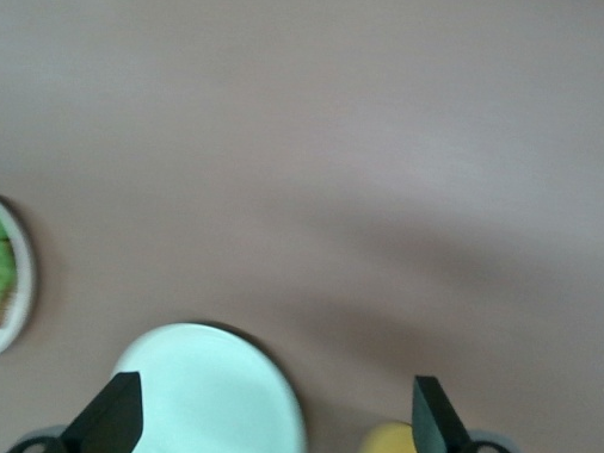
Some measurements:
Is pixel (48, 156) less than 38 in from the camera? Yes
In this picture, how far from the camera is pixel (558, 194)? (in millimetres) 345 mm
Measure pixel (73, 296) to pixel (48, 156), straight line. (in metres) 0.152 m
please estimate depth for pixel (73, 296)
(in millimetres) 497 mm
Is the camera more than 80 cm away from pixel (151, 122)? No
